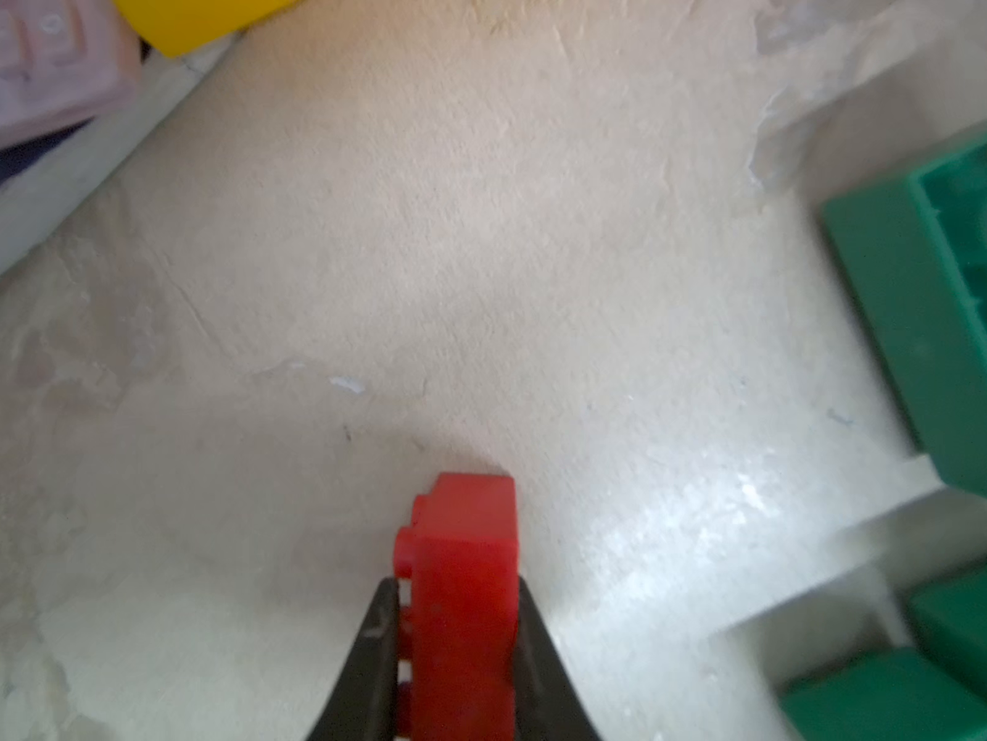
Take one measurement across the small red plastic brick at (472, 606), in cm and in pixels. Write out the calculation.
Real span ≈ 1.9 cm
Edges: (410, 608), (517, 606)
Apparent span = √((517 − 410)² + (608 − 606)²) = 107 px
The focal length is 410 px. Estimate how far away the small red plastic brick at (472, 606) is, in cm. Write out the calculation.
Depth = focal length × real span / apparent span = 410 × 1.9 / 107 = 7.3 cm
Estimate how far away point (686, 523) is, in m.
0.101
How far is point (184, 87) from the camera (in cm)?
10.2
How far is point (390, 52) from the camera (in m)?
0.100
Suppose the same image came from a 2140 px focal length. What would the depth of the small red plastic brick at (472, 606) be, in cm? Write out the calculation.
Depth = focal length × real span / apparent span = 2140 × 1.9 / 107 = 38.0 cm
